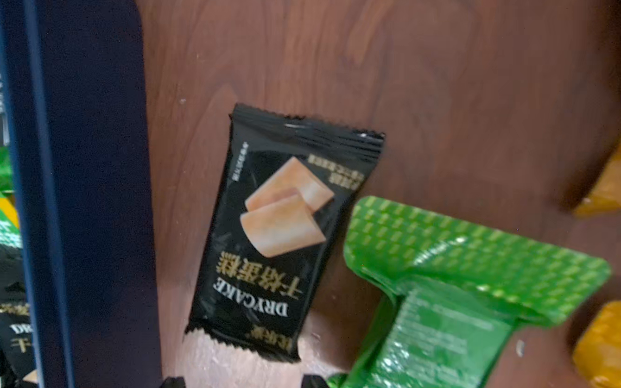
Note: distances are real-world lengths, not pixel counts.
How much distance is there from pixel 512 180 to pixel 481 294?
3.8cm

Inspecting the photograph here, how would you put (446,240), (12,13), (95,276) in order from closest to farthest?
(12,13) < (95,276) < (446,240)

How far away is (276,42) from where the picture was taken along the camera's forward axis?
11.6 cm

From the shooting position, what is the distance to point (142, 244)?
4.27 inches

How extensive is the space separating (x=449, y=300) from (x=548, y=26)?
0.086m

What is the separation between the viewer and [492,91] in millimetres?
120

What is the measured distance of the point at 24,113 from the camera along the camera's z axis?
0.195 feet

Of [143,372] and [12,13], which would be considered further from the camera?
[143,372]

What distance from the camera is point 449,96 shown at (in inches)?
4.71

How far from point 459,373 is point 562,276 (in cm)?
4.0

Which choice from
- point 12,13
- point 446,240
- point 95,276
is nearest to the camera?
point 12,13

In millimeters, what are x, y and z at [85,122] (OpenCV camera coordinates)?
(-62, -19, 77)

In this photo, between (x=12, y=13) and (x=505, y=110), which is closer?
(x=12, y=13)

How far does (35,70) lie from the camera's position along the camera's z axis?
2.42 inches

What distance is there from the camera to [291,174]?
109mm

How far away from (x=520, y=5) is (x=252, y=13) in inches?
3.37

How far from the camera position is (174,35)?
114mm

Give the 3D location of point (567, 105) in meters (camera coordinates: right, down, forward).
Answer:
(0.080, -0.025, 0.121)

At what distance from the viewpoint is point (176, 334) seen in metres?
0.123

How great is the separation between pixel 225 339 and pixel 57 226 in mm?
67

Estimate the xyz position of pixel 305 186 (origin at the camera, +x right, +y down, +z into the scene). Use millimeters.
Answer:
(-3, -2, 109)

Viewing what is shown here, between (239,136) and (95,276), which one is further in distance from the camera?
(239,136)

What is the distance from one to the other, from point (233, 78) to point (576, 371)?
158 millimetres
